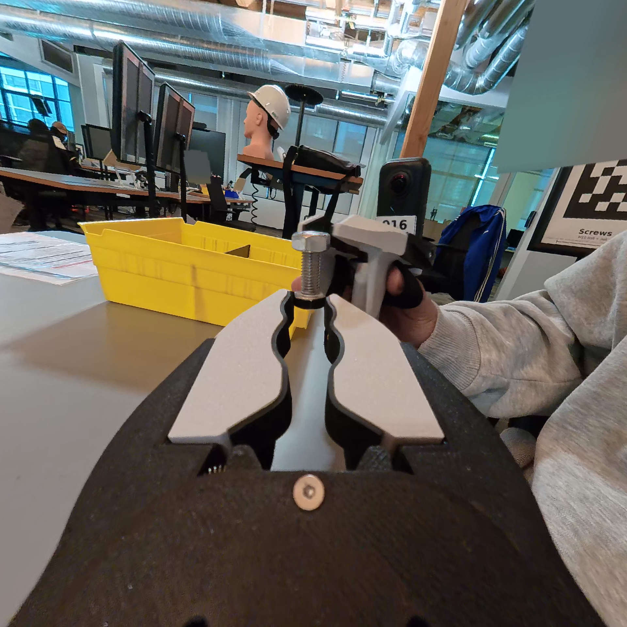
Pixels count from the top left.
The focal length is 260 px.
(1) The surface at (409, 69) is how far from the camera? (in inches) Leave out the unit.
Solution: 130.7
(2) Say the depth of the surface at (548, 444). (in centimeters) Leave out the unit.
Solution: 22.3
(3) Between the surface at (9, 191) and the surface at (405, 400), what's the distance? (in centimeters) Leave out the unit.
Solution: 333.0
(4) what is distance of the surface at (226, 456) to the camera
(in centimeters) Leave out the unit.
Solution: 6.3
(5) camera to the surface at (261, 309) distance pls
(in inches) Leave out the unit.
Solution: 4.4
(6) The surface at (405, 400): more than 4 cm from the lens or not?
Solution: yes
